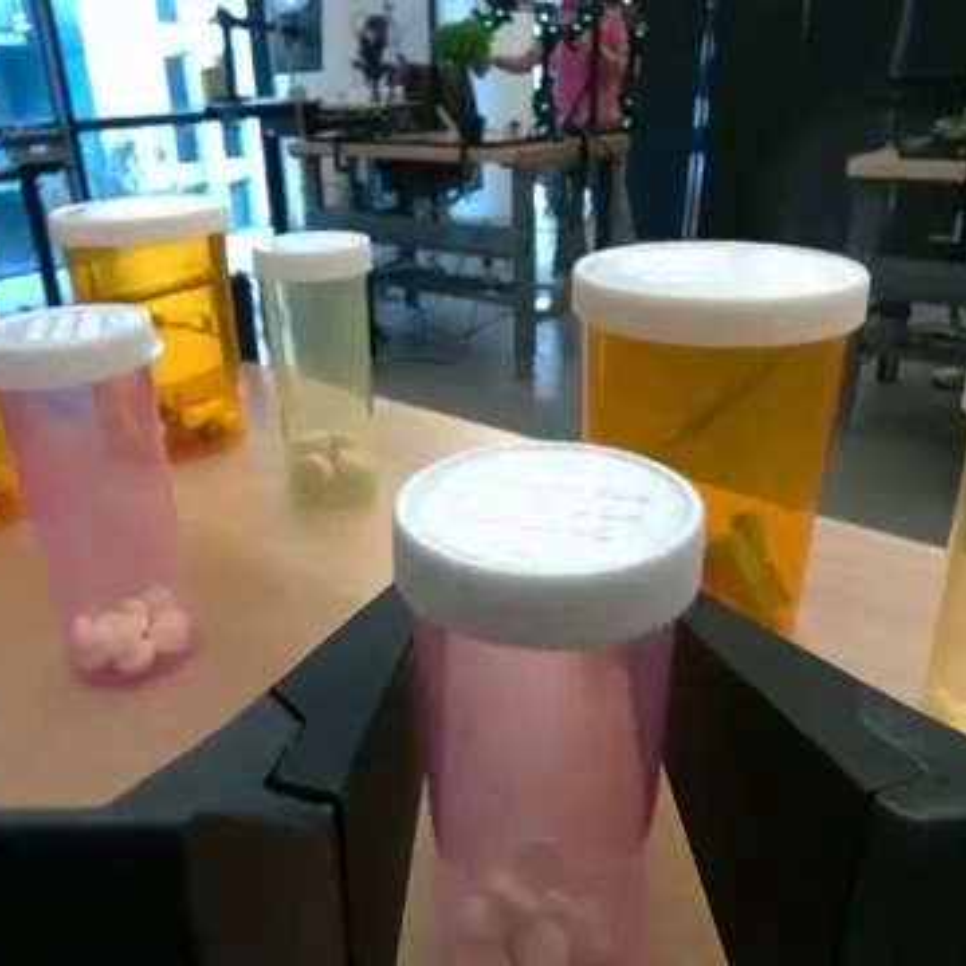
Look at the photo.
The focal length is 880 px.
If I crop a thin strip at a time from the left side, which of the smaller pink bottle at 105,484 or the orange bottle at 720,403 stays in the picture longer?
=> the orange bottle
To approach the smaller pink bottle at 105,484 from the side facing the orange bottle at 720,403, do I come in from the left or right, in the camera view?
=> right
